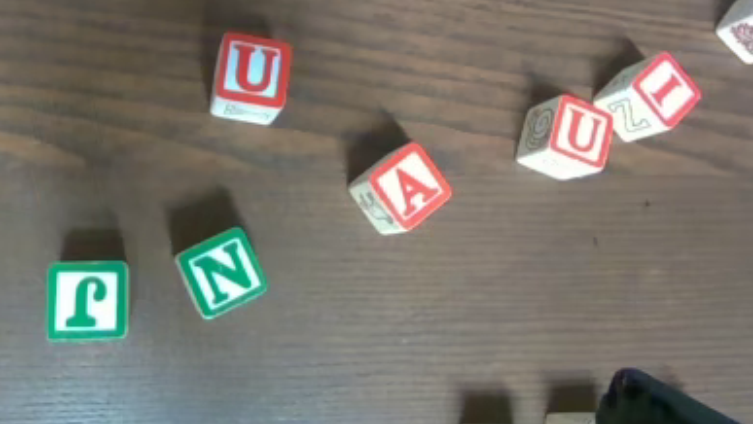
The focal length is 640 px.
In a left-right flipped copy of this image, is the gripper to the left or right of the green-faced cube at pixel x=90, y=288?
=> left
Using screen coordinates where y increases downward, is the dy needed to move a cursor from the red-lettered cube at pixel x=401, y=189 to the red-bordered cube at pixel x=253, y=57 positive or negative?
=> negative
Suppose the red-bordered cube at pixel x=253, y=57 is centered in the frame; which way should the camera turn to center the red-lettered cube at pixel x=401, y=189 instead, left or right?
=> right
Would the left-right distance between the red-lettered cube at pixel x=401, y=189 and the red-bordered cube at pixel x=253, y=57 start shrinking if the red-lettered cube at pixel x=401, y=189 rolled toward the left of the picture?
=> yes
